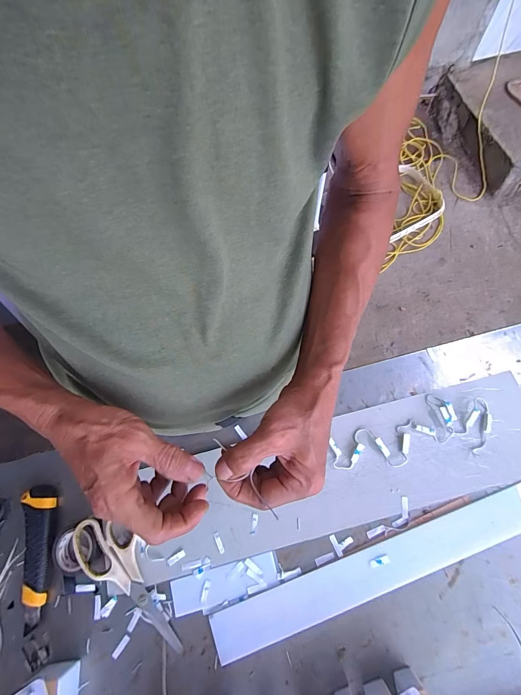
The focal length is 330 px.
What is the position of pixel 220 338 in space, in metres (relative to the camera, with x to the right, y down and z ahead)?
(-0.033, -0.007, 0.270)

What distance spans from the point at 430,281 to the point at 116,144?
147.8 cm

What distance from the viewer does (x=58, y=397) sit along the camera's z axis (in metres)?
0.27

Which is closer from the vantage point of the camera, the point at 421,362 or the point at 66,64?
the point at 66,64

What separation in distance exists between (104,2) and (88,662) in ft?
1.93

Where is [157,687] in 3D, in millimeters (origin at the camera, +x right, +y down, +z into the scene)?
(-119, 392, 379)

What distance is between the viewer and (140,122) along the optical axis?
150 mm

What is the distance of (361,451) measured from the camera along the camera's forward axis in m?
0.45

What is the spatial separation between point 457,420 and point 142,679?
510 millimetres

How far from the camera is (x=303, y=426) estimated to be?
0.27 meters

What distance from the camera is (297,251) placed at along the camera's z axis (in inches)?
11.02

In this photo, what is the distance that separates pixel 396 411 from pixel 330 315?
0.23 m

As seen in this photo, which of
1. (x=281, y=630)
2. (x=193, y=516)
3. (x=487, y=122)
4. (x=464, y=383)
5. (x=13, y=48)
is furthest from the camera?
(x=487, y=122)

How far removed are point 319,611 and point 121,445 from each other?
330 mm

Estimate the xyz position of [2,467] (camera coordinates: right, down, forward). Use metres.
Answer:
(-0.374, 0.173, 0.476)

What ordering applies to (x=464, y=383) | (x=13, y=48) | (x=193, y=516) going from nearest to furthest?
1. (x=13, y=48)
2. (x=193, y=516)
3. (x=464, y=383)

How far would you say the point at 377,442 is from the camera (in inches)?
17.70

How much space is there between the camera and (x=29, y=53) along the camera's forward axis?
0.400 feet

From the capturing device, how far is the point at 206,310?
24.9 centimetres

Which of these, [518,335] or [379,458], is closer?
[379,458]

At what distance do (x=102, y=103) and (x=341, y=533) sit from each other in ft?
1.57

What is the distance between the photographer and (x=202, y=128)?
0.16 m

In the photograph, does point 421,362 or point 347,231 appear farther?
point 421,362
